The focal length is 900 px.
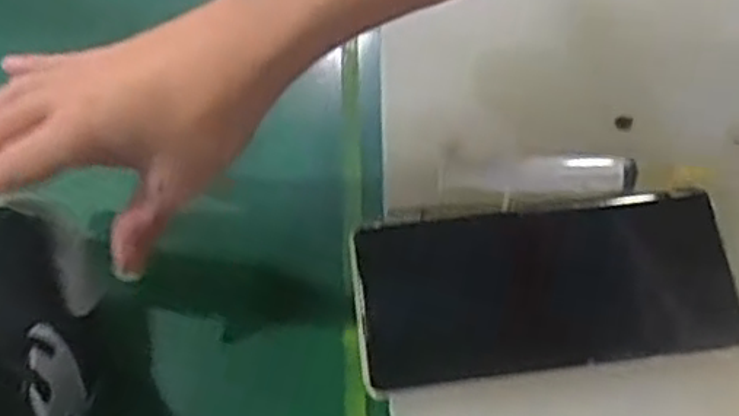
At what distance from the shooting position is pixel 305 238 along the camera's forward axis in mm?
457

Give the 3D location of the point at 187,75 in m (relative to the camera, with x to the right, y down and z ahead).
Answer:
(-0.069, -0.050, 0.347)

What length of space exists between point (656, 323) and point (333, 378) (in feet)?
0.497

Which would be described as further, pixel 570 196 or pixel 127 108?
pixel 570 196

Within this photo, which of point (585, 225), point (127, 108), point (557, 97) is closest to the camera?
point (127, 108)

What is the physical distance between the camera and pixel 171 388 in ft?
1.408

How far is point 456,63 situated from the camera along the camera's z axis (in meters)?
0.441

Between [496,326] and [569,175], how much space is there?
7.8 cm

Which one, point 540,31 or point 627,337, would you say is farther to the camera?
point 540,31

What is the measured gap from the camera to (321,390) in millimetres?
424

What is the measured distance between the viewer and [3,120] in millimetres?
389

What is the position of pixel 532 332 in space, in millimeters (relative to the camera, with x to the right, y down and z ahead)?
(69, 52, 375)

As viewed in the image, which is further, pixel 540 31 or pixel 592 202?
pixel 540 31

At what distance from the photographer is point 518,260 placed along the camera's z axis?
15.31 inches

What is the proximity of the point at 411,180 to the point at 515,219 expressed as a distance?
50 millimetres

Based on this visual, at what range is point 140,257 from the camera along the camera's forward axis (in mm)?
406

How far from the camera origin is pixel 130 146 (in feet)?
1.179

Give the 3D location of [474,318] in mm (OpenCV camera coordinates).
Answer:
(44, 47, 378)

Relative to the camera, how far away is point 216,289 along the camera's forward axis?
454mm

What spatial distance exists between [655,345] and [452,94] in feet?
0.501

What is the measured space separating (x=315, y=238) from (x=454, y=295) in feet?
0.325

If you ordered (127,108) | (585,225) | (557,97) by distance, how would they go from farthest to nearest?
(557,97) > (585,225) > (127,108)

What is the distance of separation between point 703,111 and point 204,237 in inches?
10.18
